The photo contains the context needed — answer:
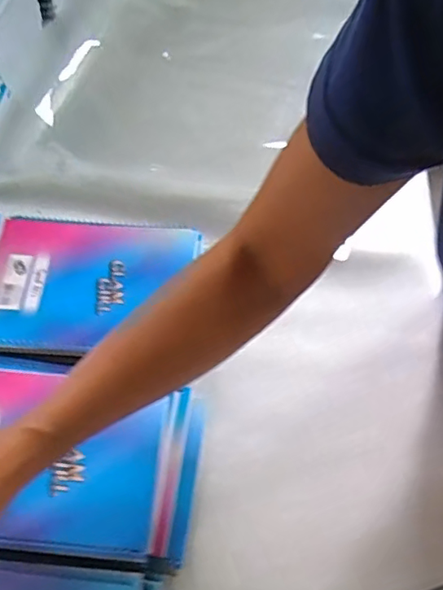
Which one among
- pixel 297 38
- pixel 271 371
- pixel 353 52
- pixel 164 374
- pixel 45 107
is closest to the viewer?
pixel 353 52

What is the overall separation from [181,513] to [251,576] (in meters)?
0.073

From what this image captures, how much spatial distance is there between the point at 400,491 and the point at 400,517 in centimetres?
2.1

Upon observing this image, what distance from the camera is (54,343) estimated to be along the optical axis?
500 mm

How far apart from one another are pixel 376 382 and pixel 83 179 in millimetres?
386

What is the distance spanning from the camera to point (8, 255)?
55.3cm

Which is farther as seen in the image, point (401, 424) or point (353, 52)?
point (401, 424)

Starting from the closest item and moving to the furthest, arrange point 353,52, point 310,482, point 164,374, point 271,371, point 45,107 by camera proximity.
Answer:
point 353,52 → point 164,374 → point 310,482 → point 271,371 → point 45,107

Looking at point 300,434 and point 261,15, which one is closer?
point 300,434

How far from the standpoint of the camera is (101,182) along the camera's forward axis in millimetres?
637

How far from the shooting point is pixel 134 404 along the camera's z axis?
0.368 meters

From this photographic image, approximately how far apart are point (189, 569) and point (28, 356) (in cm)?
23.0

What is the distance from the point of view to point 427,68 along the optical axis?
245 millimetres

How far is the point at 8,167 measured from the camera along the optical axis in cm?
66.4

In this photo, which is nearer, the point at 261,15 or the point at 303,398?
the point at 303,398

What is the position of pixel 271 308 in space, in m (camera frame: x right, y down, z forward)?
(0.033, 0.011, 0.377)

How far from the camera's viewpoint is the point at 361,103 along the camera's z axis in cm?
27.0

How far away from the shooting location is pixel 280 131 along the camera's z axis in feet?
2.273

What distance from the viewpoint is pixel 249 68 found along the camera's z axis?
2.561 feet

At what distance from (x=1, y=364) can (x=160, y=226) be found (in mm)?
213

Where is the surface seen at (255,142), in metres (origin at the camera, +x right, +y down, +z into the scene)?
(0.038, -0.177, 0.680)

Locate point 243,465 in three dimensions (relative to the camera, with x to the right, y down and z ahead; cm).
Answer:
(1.8, 14.9, 47.4)

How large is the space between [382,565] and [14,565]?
285 millimetres
